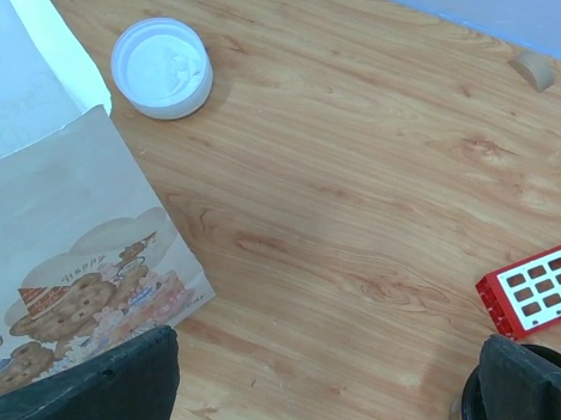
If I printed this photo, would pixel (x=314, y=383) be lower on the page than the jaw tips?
Yes.
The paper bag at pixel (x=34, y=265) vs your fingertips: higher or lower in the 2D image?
Higher.
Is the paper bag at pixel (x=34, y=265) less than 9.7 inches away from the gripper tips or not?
Yes.
